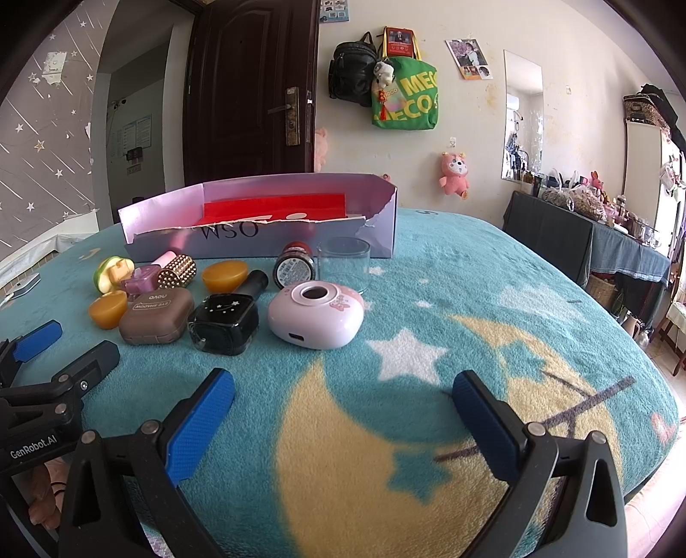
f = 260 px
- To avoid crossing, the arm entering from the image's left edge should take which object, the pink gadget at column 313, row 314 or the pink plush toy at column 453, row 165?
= the pink gadget
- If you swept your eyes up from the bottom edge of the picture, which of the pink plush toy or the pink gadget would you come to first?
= the pink gadget
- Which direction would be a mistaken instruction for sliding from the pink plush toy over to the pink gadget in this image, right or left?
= right
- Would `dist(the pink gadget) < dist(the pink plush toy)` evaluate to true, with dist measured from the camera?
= yes
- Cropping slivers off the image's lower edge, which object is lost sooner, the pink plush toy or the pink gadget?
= the pink gadget
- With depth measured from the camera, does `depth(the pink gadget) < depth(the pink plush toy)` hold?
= yes
